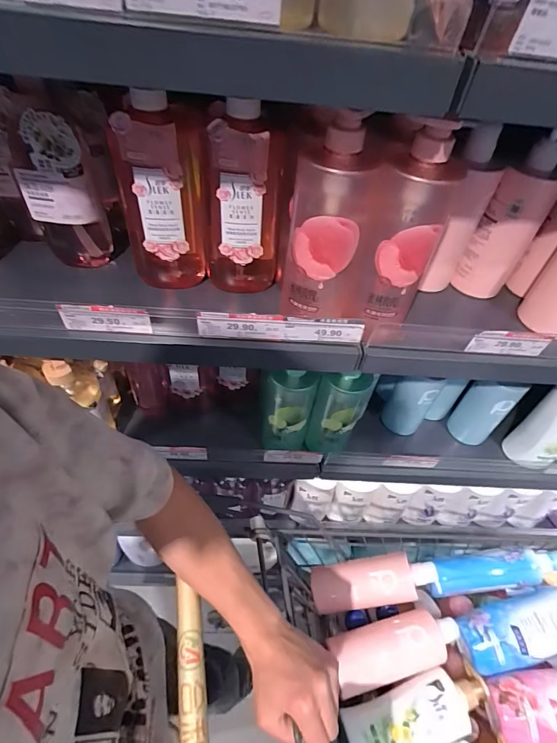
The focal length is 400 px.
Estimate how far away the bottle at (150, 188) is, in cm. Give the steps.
Opposite edges: (151, 89), (164, 288)
Real size: about 23.8 cm
Size in the image = sqrt((164 - 151)^2 + (288 - 89)^2) = 199 px
Depth = focal length * real size / size in the image = 400 * 23.8 / 199 = 47.8 cm
